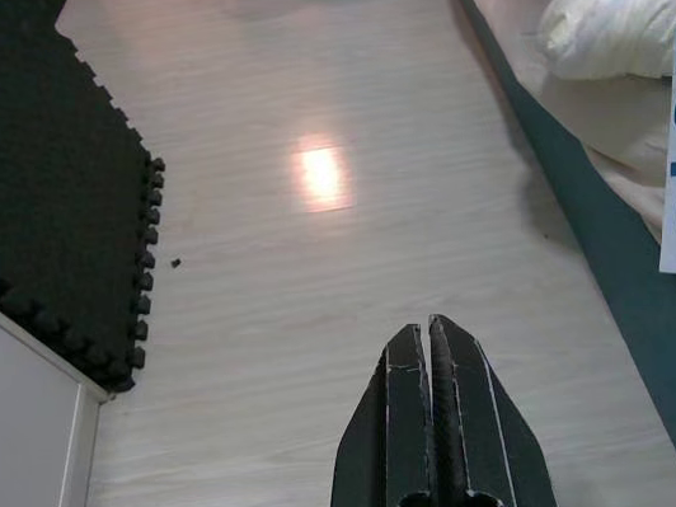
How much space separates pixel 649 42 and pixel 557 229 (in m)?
0.460

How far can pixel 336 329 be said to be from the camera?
941 millimetres

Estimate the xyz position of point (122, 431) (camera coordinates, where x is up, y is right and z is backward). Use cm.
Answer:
(-30.3, -36.5, -88.2)

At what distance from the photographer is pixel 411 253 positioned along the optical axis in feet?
3.329

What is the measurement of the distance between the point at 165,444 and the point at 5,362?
0.295 metres

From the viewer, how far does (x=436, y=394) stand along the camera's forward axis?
0.273ft

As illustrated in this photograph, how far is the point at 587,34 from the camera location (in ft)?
2.065

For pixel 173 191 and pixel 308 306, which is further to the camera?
pixel 173 191

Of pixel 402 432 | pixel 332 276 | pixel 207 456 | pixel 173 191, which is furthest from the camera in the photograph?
pixel 173 191

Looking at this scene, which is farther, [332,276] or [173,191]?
[173,191]

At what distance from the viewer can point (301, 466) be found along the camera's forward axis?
0.811m

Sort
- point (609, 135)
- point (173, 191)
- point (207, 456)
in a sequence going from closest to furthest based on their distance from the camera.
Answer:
1. point (609, 135)
2. point (207, 456)
3. point (173, 191)

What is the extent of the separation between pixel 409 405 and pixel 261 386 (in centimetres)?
85.9

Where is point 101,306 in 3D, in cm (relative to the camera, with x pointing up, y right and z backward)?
(-8.9, -39.0, -86.9)

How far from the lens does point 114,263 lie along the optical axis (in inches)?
37.05

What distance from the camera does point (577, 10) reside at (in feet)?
2.152

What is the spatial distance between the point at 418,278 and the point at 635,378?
402 mm

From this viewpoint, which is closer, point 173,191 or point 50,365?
point 50,365

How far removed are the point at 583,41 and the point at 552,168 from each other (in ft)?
1.302

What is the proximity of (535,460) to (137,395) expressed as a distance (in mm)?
959

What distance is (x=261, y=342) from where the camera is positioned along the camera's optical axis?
95.0 centimetres

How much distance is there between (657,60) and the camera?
587mm

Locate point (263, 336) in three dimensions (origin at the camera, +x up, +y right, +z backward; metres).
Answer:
(-0.153, -0.135, -0.957)
